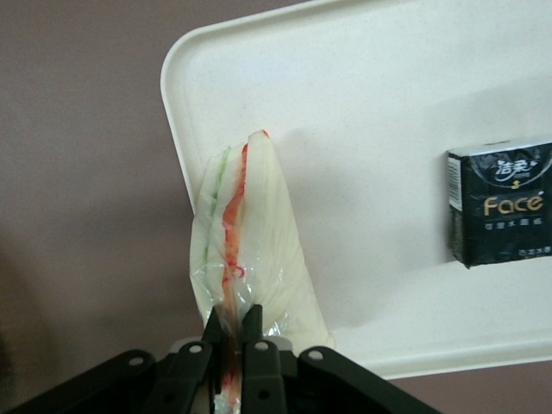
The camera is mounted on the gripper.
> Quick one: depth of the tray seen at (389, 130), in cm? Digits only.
21.7
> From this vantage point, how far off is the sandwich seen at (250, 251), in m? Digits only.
0.161
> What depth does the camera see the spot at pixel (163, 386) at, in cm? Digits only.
8.9
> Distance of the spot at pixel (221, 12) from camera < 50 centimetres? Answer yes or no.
Yes.
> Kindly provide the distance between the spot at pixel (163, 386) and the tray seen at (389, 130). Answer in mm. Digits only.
192
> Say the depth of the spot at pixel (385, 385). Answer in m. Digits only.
0.095
